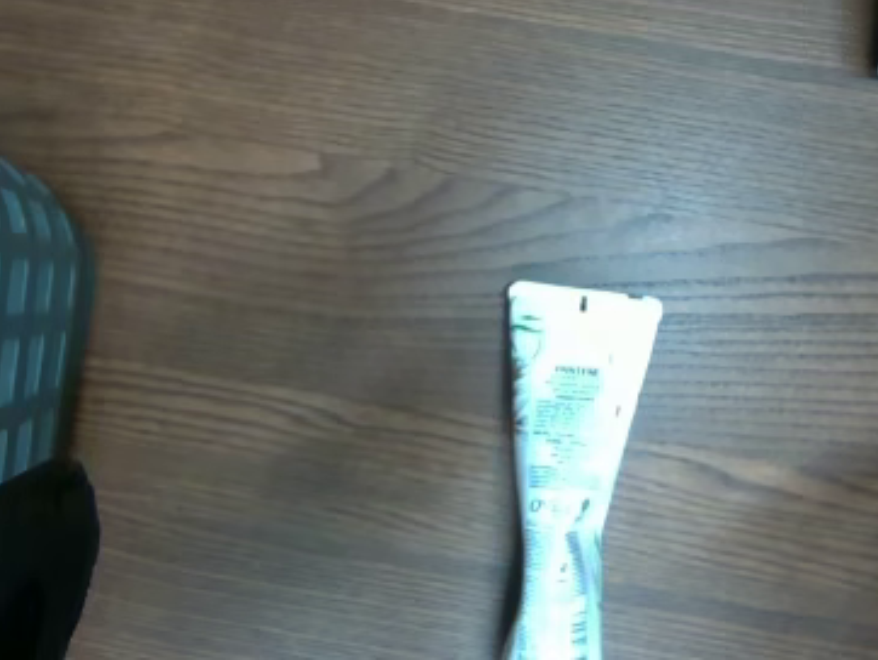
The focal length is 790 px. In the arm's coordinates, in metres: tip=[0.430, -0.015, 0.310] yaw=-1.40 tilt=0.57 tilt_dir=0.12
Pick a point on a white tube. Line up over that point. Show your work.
White tube: pixel (580, 331)
Where the gripper would land: (471, 358)
Gap right in the image: about 0.054 m
Gap up in the image: about 0.016 m
Image right, in the arm's axes = (cos(yaw), sin(yaw)) = (cos(-1.40), sin(-1.40)) = (0.170, -0.985)
Image up, in the arm's axes = (-sin(yaw), cos(yaw)) = (0.985, 0.170)
Move = gap right * image right + gap up * image up = 0.054 * (0.170, -0.985) + 0.016 * (0.985, 0.170) = (0.025, -0.050) m
New position = tip + move = (0.430, -0.015) + (0.025, -0.050) = (0.455, -0.065) m
Length of the move = sqrt(0.025^2 + (-0.050)^2) = 0.056 m
Lined up before moving (within 0.02 m)? 0.056 >= 0.02, so no
